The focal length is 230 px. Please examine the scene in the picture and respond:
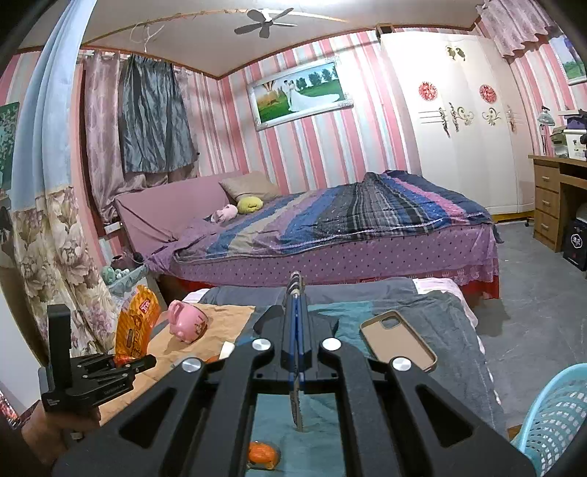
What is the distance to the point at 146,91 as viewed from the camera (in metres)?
1.420

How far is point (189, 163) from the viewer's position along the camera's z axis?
2048mm

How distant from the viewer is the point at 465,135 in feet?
5.096

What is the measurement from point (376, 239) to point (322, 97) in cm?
237.6

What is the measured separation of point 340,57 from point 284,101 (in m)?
0.986

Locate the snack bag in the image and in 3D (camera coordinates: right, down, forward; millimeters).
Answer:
(134, 323), at (-202, 105, 220)

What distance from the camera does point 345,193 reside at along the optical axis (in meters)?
1.878

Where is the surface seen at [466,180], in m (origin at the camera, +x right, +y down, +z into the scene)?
(1.697, -0.597, 1.691)

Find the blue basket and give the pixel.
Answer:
(554, 415)

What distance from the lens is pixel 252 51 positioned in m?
2.176

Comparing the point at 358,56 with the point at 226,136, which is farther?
the point at 226,136

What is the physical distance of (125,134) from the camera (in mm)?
1324

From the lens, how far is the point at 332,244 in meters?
0.913

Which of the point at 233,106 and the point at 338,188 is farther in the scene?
the point at 233,106

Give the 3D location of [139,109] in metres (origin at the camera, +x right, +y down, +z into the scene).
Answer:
(-1.364, -1.166, 1.395)

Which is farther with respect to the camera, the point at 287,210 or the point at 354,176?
the point at 354,176

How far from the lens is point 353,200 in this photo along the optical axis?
4.609ft

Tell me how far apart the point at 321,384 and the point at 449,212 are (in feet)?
3.162

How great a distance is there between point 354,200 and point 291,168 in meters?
1.674
